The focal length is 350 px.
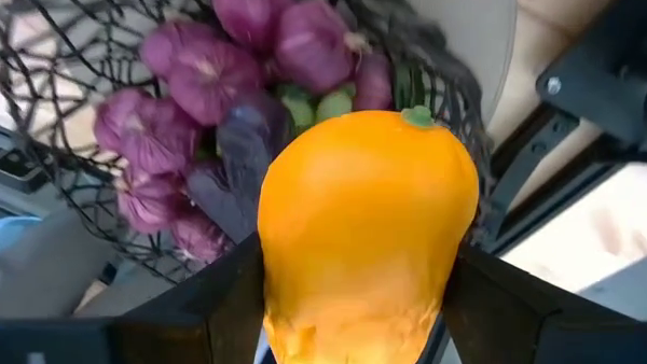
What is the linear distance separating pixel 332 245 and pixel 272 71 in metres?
0.150

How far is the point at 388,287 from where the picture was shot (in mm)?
83

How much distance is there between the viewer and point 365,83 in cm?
21.5

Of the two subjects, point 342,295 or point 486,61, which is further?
point 486,61

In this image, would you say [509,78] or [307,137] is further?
[509,78]

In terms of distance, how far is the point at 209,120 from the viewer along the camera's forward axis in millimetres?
197

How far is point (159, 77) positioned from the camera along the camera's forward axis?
0.735 feet

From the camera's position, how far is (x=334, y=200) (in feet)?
0.259

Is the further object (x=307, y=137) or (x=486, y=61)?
(x=486, y=61)

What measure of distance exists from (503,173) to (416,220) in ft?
0.745

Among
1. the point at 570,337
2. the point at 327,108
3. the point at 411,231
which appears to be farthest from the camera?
the point at 327,108

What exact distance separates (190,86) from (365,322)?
157 mm

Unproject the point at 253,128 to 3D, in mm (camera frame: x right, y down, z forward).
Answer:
(-29, -22, 147)

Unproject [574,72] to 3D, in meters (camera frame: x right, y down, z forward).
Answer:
(0.158, -0.069, 0.220)

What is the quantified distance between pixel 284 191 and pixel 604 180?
290 mm

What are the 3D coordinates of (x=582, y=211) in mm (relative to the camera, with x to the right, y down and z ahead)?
(230, 26, 309)

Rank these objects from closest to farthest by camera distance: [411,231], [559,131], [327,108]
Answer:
[411,231], [327,108], [559,131]

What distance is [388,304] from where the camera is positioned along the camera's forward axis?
0.280 feet

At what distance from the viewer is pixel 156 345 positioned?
0.142 ft

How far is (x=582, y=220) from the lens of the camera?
0.315 meters

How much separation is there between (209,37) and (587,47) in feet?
0.740

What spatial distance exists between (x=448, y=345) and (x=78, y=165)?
0.326 metres

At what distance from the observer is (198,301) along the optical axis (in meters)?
0.063
